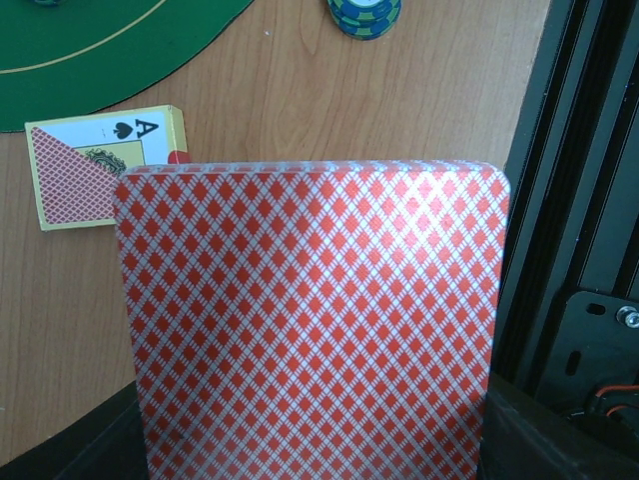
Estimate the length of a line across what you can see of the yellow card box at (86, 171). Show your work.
Actual size ≈ 9.3 cm
Edge pixels: (33, 178), (186, 159)
Size in pixels = sqrt((186 - 33)^2 + (178 - 159)^2) = 154 px
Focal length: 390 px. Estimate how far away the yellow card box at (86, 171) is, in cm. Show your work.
Depth = focal length * actual size / size in pixels = 390 * 9.3 / 154 = 23.6 cm
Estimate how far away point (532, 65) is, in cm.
22.0
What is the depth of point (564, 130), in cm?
23.8
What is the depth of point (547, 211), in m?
0.246
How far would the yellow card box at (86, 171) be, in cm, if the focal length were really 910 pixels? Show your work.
Depth = focal length * actual size / size in pixels = 910 * 9.3 / 154 = 55.0 cm
